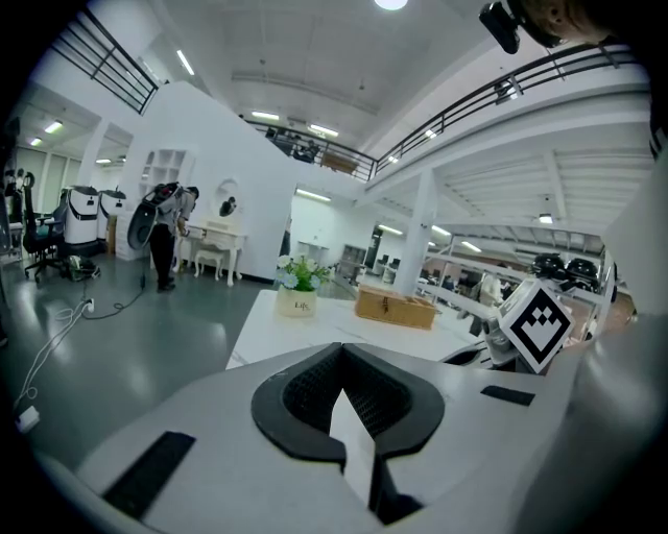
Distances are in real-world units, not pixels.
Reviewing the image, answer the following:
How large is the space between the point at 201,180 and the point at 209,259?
4.350ft

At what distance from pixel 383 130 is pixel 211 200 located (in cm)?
544.6

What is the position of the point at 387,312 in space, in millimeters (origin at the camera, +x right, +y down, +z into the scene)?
(176, 169, 545)

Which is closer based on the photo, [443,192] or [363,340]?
[363,340]

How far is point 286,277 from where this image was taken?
38.2cm

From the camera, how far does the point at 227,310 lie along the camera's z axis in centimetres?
145.2

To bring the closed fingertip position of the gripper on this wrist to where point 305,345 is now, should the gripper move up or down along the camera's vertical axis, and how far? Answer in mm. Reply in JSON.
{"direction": "down", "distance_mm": 121}

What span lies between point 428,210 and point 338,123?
6340 mm

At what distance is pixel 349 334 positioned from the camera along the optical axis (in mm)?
414

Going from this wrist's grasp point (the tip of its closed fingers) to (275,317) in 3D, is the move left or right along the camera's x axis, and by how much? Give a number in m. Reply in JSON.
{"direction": "left", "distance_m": 0.182}

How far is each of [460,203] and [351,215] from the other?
3428mm

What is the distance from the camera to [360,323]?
49.6cm

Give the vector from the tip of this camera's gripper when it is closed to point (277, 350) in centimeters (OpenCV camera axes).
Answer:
(-12.9, 11.4, 16.6)

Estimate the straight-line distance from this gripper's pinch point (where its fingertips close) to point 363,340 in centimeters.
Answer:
32.7

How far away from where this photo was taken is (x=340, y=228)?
532.8 cm

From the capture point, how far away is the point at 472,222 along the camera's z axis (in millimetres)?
1349

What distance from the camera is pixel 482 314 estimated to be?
108.2 cm

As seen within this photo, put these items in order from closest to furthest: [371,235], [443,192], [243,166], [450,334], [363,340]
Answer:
[363,340], [450,334], [243,166], [443,192], [371,235]

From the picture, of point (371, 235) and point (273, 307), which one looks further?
point (371, 235)

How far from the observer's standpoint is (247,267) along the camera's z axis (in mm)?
2437

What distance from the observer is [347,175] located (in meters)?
4.064

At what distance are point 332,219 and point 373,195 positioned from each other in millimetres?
1802

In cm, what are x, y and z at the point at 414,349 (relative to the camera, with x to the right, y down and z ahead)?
(21.2, 23.5, 38.6)

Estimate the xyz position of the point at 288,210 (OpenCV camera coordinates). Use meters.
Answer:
(-0.852, -0.947, 2.533)

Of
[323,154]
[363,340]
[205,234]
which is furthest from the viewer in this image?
[323,154]

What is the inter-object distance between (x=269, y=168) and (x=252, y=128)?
82.9 cm

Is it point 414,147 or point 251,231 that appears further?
point 414,147
